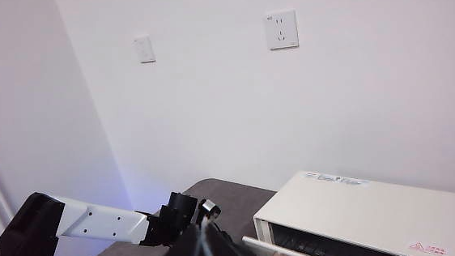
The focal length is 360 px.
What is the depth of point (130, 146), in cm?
158.9
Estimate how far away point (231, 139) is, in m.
1.186
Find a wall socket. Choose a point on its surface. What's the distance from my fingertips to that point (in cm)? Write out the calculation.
Where the fingertips would meet: pixel (202, 232), depth ≈ 13.4 cm
Wall socket: pixel (279, 23), depth ≈ 90.0 cm
Forward = object depth - fingertip depth = 90.0 - 13.4 = 76.6 cm
Right of the fingertips ≈ 19.0 cm
Down from the fingertips ≈ -36.6 cm
Straight-line distance = √(forward² + right² + down²) = √(76.6² + 19.0² + (-36.6)²) = 87.0 cm
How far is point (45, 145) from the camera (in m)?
1.519
